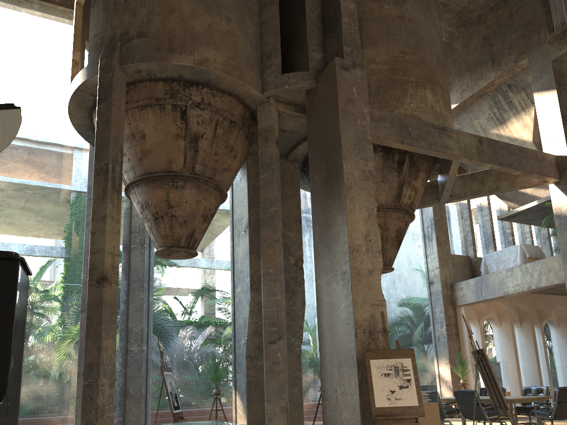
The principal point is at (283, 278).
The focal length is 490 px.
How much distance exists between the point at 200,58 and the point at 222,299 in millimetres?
38229

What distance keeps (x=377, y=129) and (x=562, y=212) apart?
5499 millimetres

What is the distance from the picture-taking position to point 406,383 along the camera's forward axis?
6.66m

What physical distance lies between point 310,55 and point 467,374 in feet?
32.2

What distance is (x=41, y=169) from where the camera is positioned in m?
45.4

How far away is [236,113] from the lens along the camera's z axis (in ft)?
29.9

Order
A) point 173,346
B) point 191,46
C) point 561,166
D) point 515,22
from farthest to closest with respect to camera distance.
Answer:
point 173,346, point 515,22, point 561,166, point 191,46

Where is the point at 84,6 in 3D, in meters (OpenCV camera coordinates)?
(-4.18, -5.72, 10.26)

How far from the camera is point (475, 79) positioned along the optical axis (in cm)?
1439

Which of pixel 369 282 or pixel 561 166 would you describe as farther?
pixel 561 166

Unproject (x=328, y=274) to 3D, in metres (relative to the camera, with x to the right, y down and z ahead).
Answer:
(0.74, -0.06, 7.97)

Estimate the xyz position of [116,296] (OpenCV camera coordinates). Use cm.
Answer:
(-251, 28, 733)

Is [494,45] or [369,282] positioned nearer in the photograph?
[369,282]

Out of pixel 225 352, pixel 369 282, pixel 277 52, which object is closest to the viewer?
pixel 369 282

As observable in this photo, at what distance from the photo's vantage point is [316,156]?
8.60 meters

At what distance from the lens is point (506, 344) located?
15.8m

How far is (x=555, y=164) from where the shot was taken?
11.8m

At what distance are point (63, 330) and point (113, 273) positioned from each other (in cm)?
3447

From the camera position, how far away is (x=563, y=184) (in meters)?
11.7

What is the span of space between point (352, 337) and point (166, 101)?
203 inches

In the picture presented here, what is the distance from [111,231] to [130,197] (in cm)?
225

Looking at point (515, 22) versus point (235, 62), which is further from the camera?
point (515, 22)

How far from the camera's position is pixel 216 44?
27.4 ft
